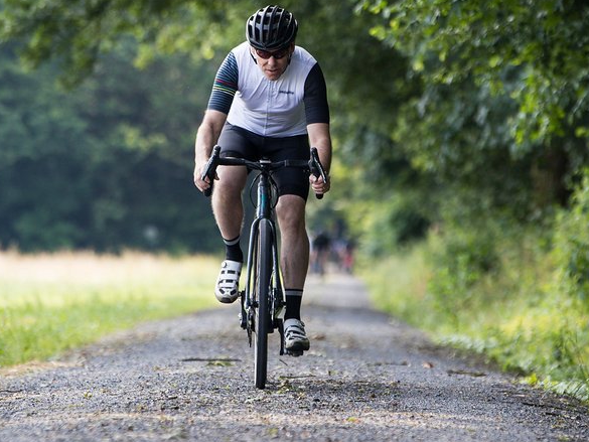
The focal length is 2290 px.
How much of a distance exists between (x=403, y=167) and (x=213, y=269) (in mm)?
17402

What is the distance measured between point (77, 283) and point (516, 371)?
26228mm

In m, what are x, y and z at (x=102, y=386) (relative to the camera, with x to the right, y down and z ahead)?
(-1.20, 1.03, 14.35)

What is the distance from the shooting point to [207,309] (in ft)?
118

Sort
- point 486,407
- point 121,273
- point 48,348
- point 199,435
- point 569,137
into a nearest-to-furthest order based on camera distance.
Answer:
point 199,435, point 486,407, point 48,348, point 569,137, point 121,273

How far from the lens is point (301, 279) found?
1433cm

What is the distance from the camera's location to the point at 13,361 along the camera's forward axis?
1774cm

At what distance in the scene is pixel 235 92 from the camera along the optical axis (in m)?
14.2

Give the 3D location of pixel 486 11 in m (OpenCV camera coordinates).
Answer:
(1.52, -1.66, 18.11)

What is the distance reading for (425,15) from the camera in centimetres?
1895

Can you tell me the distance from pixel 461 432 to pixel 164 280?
4153 cm

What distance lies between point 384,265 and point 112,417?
59141mm

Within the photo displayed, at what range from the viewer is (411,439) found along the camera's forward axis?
34.8 feet

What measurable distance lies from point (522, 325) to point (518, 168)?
515 inches

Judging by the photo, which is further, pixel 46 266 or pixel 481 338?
pixel 46 266

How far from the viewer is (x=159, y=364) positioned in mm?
16927

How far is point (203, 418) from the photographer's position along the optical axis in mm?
11452

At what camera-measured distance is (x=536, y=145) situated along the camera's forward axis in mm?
31472

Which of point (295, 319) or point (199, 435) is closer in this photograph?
point (199, 435)

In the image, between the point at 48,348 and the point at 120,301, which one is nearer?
the point at 48,348

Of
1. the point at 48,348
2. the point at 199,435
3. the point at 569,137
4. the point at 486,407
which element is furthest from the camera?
the point at 569,137

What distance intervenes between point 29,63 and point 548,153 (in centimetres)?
777

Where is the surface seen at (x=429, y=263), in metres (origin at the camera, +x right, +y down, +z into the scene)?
(2.72, 0.85, 46.22)
